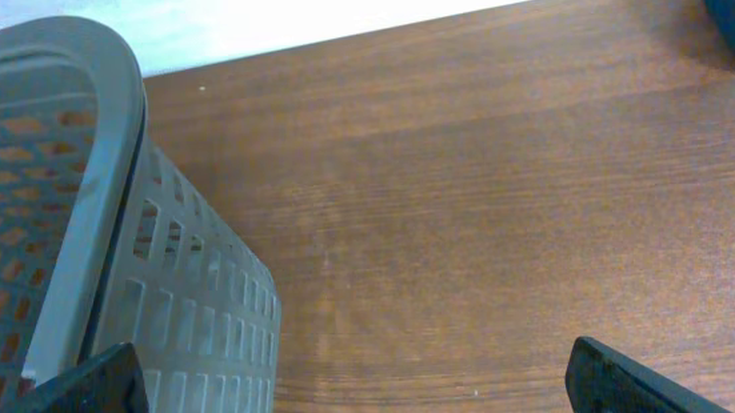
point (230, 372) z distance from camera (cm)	28
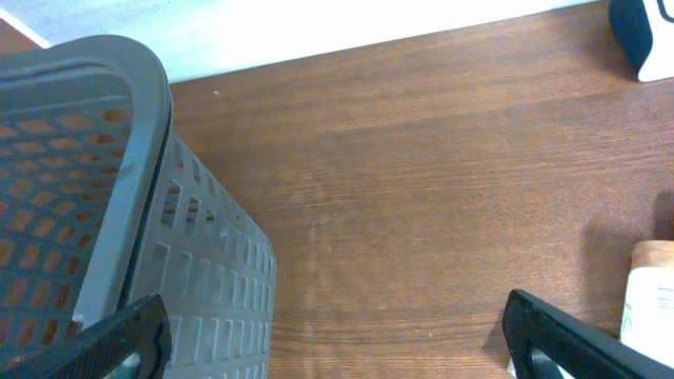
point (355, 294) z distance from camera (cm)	39
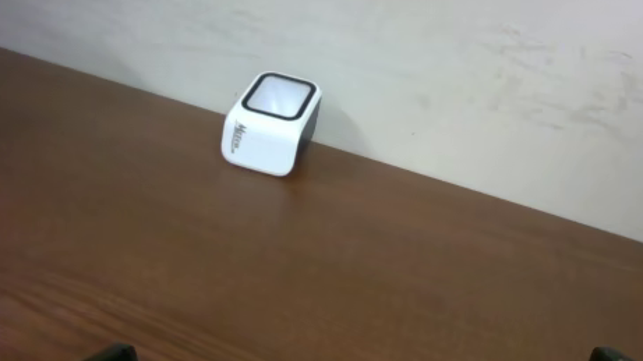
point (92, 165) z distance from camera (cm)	50
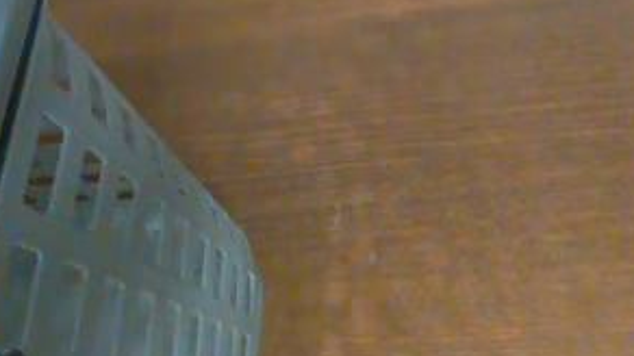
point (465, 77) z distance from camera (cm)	44
